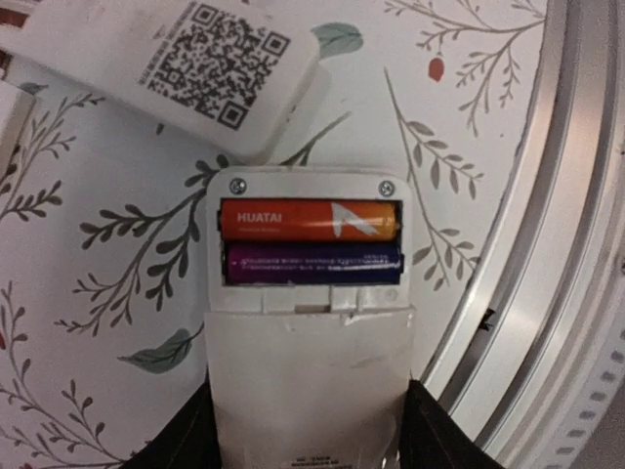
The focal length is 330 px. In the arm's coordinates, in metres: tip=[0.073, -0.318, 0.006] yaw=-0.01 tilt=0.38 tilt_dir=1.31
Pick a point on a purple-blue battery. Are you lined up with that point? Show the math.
Purple-blue battery: at (252, 263)
Going straight down, the gripper lands at: (310, 398)
Offset right in the image ≈ -0.014 m
Offset up in the image ≈ 0.044 m
Image right, in the arm's axes = (cos(yaw), sin(yaw)) = (cos(-0.01), sin(-0.01)) = (1.000, -0.010)
Image up, in the arm's axes = (-sin(yaw), cos(yaw)) = (0.010, 1.000)
Move = offset right × image right + offset up × image up = -0.014 × (1.000, -0.010) + 0.044 × (0.010, 1.000) = (-0.014, 0.044) m
Target = tip + move = (0.073, -0.318) + (-0.014, 0.044) = (0.059, -0.274) m
Distance to move = √((-0.014)² + 0.044²) = 0.046 m
Lined up (within 0.02 m)? 0.046 ≥ 0.02, so no
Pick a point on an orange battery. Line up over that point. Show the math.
Orange battery: at (248, 219)
Going straight down, the gripper lands at: (310, 398)
Offset right in the image ≈ -0.016 m
Offset up in the image ≈ 0.055 m
Image right, in the arm's axes = (cos(yaw), sin(yaw)) = (cos(-0.01), sin(-0.01)) = (1.000, -0.010)
Image up, in the arm's axes = (-sin(yaw), cos(yaw)) = (0.010, 1.000)
Move = offset right × image right + offset up × image up = -0.016 × (1.000, -0.010) + 0.055 × (0.010, 1.000) = (-0.015, 0.055) m
Target = tip + move = (0.073, -0.318) + (-0.015, 0.055) = (0.058, -0.263) m
Distance to move = √((-0.015)² + 0.055²) = 0.057 m
Lined up already (within 0.02 m)? 0.057 ≥ 0.02, so no
